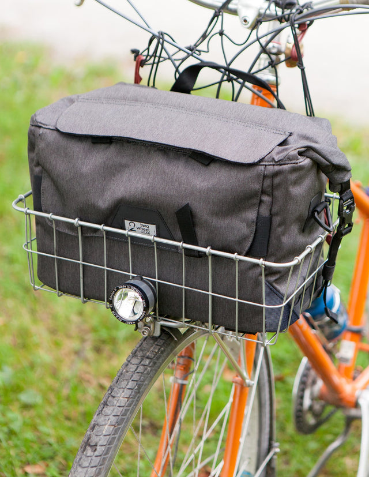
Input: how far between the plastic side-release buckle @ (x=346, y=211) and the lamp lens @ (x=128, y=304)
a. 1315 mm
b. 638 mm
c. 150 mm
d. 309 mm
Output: d. 309 mm
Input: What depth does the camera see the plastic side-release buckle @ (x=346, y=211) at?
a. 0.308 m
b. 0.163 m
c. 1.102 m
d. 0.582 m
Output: c. 1.102 m
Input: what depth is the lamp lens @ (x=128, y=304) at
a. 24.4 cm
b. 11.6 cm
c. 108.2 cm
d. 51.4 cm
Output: c. 108.2 cm
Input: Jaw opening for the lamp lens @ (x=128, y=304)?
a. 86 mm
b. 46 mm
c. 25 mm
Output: b. 46 mm
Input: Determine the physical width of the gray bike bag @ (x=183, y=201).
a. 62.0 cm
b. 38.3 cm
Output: b. 38.3 cm
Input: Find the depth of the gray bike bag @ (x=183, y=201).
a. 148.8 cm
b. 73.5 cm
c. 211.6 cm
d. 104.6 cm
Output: d. 104.6 cm
